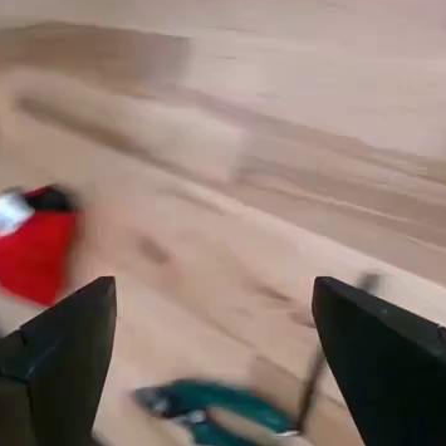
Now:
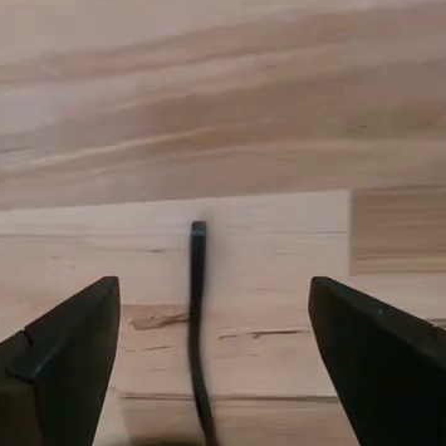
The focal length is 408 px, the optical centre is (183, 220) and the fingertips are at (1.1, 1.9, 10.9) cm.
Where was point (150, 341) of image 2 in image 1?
[295, 331]
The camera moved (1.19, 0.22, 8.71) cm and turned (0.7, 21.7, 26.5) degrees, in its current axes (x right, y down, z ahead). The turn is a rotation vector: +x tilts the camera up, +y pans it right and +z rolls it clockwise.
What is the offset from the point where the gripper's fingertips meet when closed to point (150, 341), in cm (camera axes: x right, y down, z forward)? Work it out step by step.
In image 1: (295, 331)
Lens distortion: small
Corrected for the turn = (295, 331) rotated by (-0.7, -21.7, -26.5) degrees = (180, 306)
Parallax in y = 306 - 341 = -35 px
Pixels from centre = 306 - 220 = 86 px
Depth = (focal length * move down - pixels from centre * move ahead) / parallax = (408 * 0.22 - 86 * 8.71) / (-35) = (89.76 - 749.06) / (-35) = -659.3 / (-35) = 18.8 cm
Right of the camera = (x - centre x) * depth / focal length = (150 - 183) * 18.8 / 408 = -1.5 cm
Down from the camera = (y - centre y) * depth / focal length = (341 - 220) * 18.8 / 408 = 5.6 cm
From the fingertips = (right, down, depth) - fingertips = (-1.5, 5.6, 18.8) - (1.1, 1.9, 10.9) = (-2.6, 3.7, 7.9) cm
Between the fingers? no
